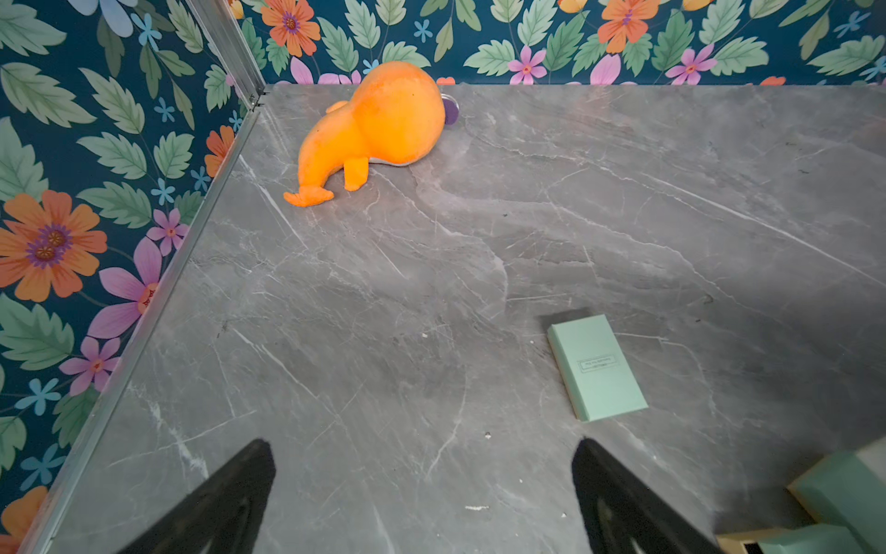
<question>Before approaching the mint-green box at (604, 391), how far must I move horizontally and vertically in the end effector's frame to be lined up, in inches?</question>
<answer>right by 5.8; down by 4.3</answer>
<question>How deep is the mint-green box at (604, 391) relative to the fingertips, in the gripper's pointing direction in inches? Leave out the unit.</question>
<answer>5.1</answer>
